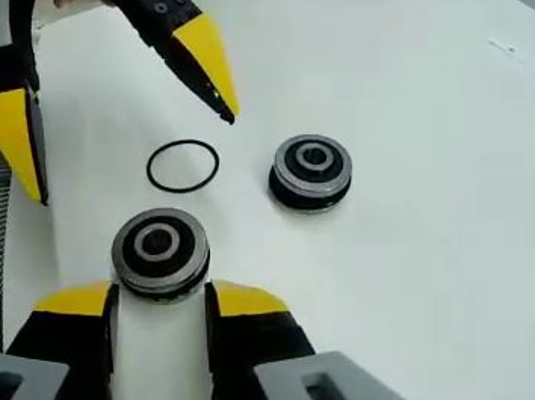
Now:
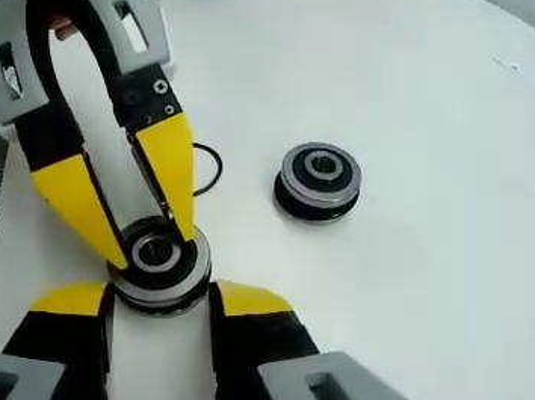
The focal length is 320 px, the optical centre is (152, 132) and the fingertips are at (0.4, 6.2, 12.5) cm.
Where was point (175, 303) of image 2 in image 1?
[176, 288]
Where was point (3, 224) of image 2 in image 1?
[14, 224]
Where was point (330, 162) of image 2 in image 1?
[321, 153]
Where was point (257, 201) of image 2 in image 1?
[252, 192]
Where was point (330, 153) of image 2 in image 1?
[321, 144]
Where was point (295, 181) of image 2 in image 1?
[288, 173]
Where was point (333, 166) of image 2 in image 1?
[324, 157]
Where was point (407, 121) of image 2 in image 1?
[398, 109]
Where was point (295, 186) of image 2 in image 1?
[288, 178]
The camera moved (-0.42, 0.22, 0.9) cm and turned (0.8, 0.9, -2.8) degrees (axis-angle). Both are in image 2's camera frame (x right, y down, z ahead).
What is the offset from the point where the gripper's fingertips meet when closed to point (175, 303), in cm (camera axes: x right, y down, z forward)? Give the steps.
Match in image 1: (176, 288)
Lens distortion: too large to triangulate
Depth by eye ≈ 10.6 cm
Right of the camera ≈ 0.9 cm
Down from the camera ≈ 6.3 cm
From the fingertips = (right, down, depth) − fingertips = (0.9, 6.3, 10.6) − (0.4, 6.2, 12.5) = (0.5, 0.1, -1.9) cm
Between the fingers? yes
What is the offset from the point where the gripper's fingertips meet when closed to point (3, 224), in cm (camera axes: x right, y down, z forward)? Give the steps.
Match in image 1: (14, 224)
Lens distortion: too large to triangulate
Depth by eye ≈ 16.5 cm
Right of the camera ≈ -8.6 cm
Down from the camera ≈ 5.3 cm
From the fingertips = (right, down, depth) − fingertips = (-8.6, 5.3, 16.5) − (0.4, 6.2, 12.5) = (-9.0, -0.9, 4.0) cm
Between the fingers? no
